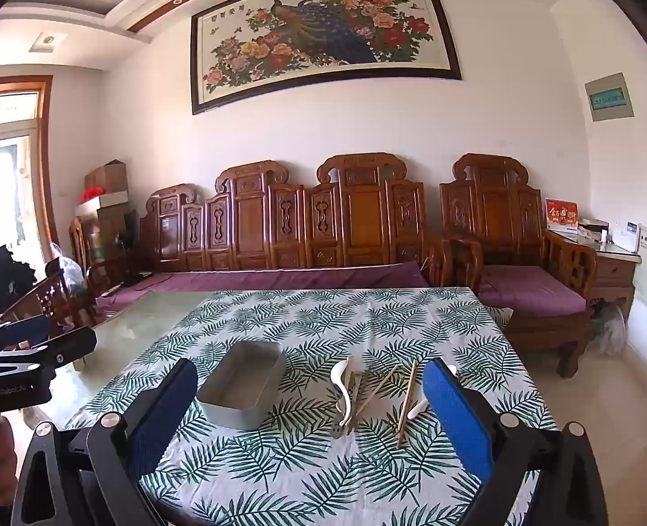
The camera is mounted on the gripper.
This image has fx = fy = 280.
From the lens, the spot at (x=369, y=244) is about 1559 mm away.
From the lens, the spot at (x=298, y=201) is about 1636 mm away.
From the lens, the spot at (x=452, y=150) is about 1431 mm away.
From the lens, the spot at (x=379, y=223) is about 1540 mm away.
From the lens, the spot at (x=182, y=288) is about 1468 mm away.
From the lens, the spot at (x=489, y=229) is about 1397 mm away.
